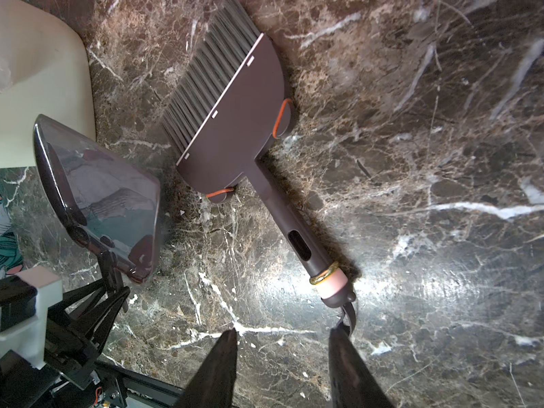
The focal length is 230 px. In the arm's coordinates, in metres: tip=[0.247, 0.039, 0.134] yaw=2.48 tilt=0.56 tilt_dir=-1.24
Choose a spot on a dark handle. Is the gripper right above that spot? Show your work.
Dark handle: at (311, 252)
Spot straight below the gripper: (343, 250)
Offset right in the image ≈ -0.023 m
Offset up in the image ≈ 0.000 m
Image right, in the arm's axes = (cos(yaw), sin(yaw)) = (cos(2.48), sin(2.48)) = (-0.789, 0.614)
Image up, in the arm's axes = (-sin(yaw), cos(yaw)) = (-0.614, -0.789)
Move = offset right × image right + offset up × image up = -0.023 × (-0.789, 0.614) + 0.000 × (-0.614, -0.789) = (0.018, -0.014) m
Target = tip + move = (0.247, 0.039) + (0.018, -0.014) = (0.265, 0.025) m
Distance to move = √(0.018² + (-0.014)²) = 0.023 m
Lined up (within 0.02 m)? 0.023 ≥ 0.02, so no
